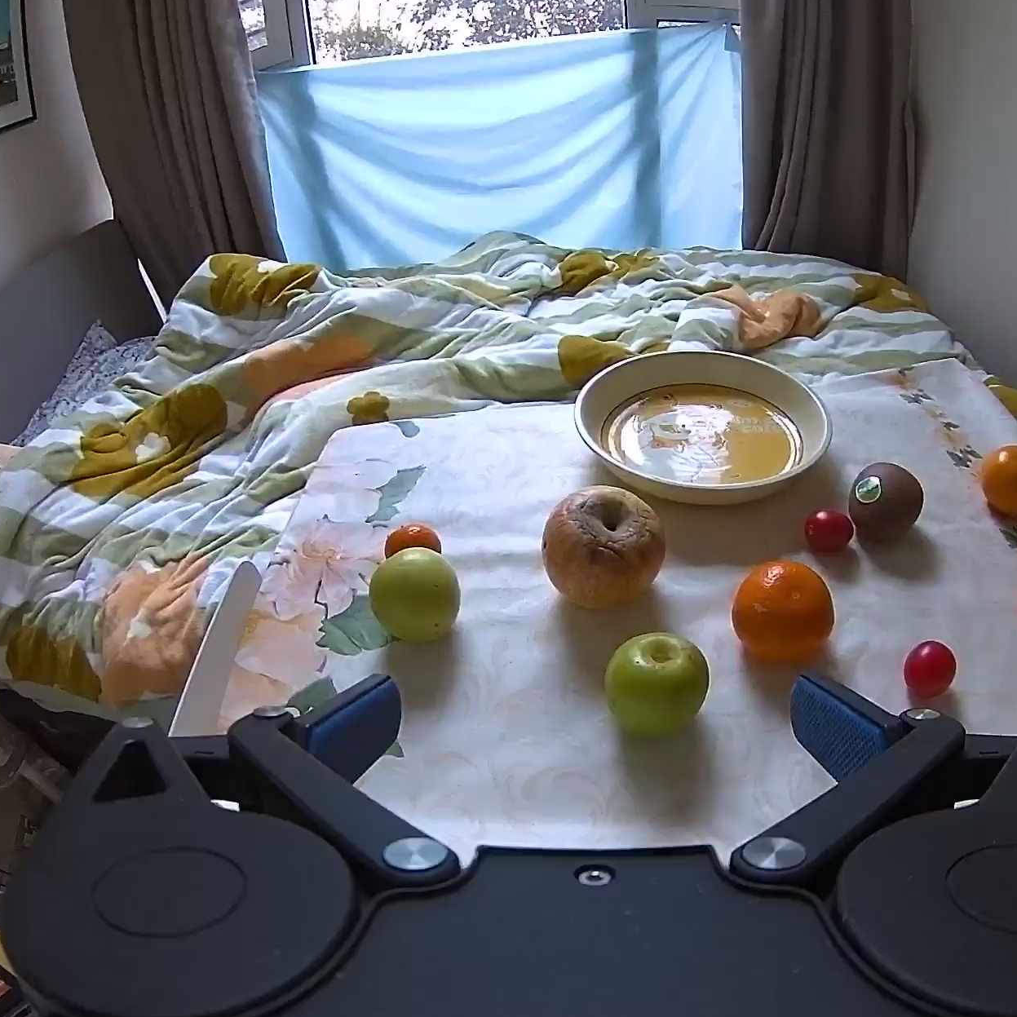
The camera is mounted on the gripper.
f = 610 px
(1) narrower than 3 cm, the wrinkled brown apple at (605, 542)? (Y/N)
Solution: N.
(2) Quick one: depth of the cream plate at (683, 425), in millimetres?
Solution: 481 mm.
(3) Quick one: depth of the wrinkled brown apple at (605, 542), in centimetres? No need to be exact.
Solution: 32 cm.
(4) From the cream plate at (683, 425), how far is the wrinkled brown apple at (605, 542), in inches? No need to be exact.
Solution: 8 in.
